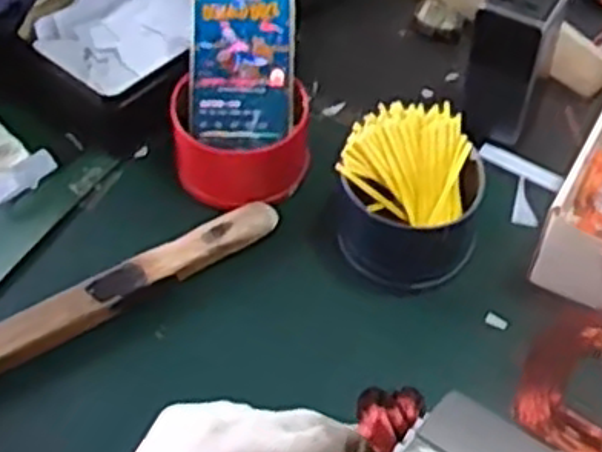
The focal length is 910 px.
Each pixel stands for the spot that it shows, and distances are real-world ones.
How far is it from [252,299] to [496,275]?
0.586ft

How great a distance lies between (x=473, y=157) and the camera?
644 millimetres

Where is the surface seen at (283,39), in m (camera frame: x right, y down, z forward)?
(-0.013, -0.142, 0.695)

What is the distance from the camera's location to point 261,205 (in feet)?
2.270

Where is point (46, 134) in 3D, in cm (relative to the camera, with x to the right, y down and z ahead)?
(-20.7, -7.5, 74.9)

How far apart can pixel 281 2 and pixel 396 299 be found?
240 mm

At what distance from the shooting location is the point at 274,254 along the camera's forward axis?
0.677 m

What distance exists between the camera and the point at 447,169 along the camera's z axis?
64.7cm

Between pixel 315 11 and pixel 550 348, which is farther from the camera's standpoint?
pixel 315 11

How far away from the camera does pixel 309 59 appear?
0.808m

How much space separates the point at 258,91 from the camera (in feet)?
2.308

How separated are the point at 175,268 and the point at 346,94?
0.234 m

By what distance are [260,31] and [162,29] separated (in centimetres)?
13.2

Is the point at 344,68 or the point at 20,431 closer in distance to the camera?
the point at 20,431

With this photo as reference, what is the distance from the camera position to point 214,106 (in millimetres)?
701

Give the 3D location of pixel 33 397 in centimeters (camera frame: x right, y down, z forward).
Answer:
(-18.1, 11.5, 61.9)

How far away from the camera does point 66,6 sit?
78.4cm

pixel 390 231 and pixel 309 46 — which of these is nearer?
pixel 390 231

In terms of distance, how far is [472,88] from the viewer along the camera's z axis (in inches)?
28.70

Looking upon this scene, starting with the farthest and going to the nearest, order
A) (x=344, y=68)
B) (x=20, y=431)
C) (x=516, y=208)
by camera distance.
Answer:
(x=344, y=68)
(x=516, y=208)
(x=20, y=431)

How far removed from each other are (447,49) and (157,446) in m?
0.528

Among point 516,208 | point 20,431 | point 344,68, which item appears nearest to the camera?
point 20,431

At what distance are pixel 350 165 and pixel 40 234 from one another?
0.243m
